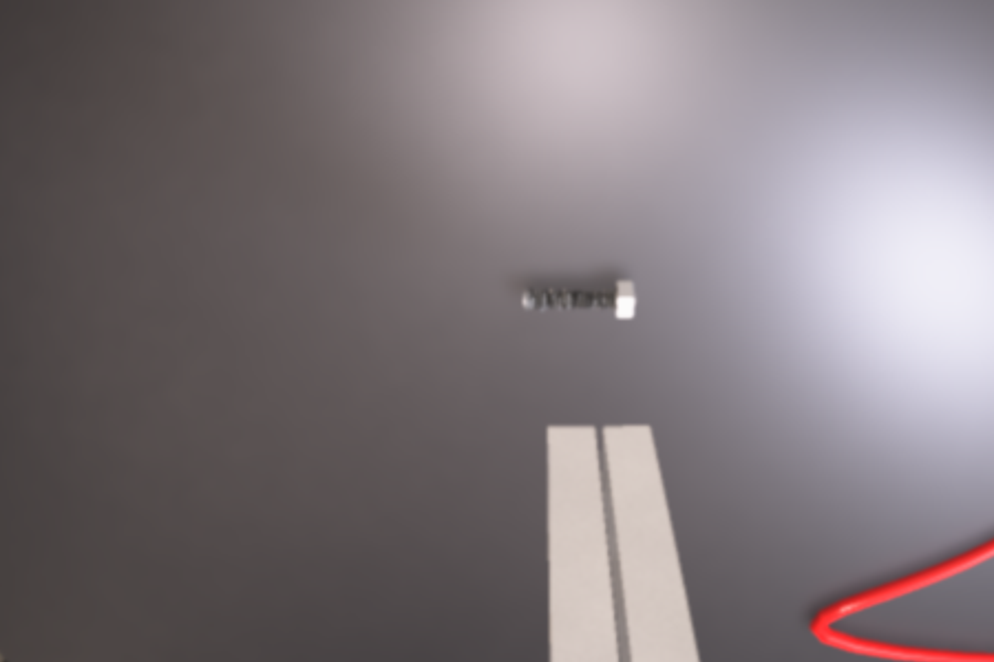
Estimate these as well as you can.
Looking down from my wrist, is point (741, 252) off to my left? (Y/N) N
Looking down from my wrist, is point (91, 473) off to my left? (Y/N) Y
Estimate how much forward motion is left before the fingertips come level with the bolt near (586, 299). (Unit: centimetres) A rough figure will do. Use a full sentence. The forward offset of the bolt near (586, 299) from the gripper's fingertips along the gripper's axis is 6 centimetres.
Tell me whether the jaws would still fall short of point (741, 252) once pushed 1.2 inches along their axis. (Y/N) Y
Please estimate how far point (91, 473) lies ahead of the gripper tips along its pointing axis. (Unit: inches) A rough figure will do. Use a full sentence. Moving straight along its axis, the tool tip reaches the level of point (91, 473) after 3 inches.
